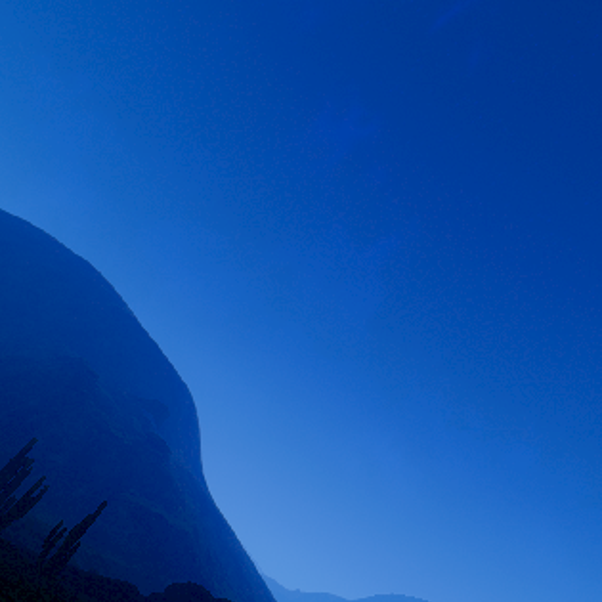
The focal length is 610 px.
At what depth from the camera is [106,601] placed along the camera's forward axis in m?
36.2

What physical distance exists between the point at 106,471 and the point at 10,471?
3790cm

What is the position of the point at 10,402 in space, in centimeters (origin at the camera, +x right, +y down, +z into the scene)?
(-3333, 1221, 7880)

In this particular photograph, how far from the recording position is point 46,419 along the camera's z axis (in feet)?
259

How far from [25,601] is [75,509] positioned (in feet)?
194

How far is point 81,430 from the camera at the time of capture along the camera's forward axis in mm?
80826

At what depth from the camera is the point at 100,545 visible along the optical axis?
67430mm

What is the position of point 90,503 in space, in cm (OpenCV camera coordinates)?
(-2244, 2252, 7159)

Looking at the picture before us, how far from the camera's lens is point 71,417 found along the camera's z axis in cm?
8183

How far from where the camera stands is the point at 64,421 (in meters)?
80.3

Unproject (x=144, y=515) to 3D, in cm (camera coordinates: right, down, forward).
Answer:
(-1738, 2482, 7365)

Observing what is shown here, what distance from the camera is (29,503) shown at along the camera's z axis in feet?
112

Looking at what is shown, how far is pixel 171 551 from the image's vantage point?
2867 inches

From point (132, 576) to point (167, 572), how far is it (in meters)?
5.18

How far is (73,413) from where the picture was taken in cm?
8288
